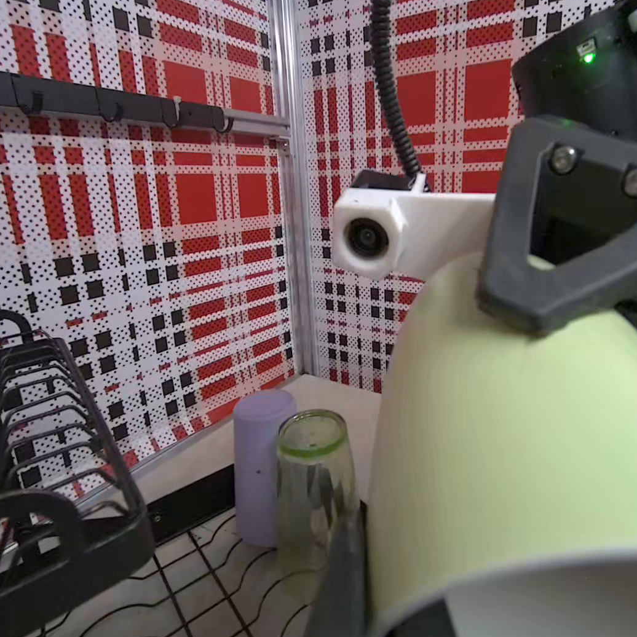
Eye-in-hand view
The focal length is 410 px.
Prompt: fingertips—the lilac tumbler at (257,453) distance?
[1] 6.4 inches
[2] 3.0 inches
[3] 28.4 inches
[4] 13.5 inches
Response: 4

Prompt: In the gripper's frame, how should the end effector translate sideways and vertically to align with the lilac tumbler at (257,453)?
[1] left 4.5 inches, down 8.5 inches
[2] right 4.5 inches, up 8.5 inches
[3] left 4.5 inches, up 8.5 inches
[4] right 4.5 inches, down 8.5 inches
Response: 1

